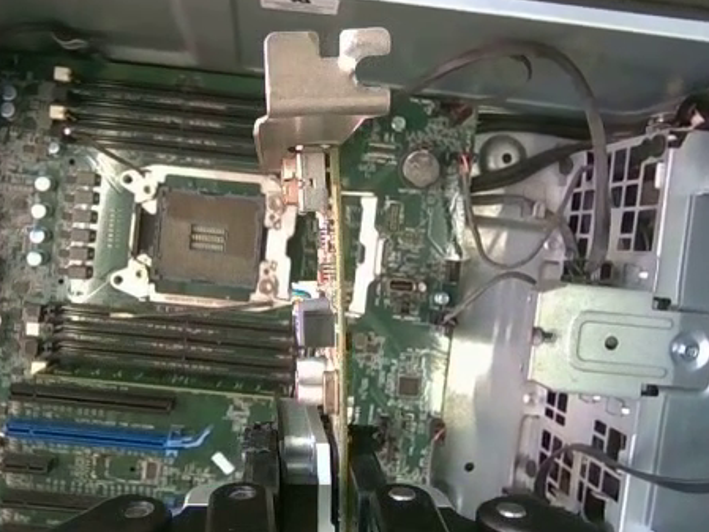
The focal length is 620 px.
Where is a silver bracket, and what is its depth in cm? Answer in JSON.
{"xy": [603, 343], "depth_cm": 27.4}
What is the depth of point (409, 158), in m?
0.343
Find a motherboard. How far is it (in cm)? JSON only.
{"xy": [130, 280], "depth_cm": 34.3}
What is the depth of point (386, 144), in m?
0.346
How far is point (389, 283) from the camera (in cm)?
34.8
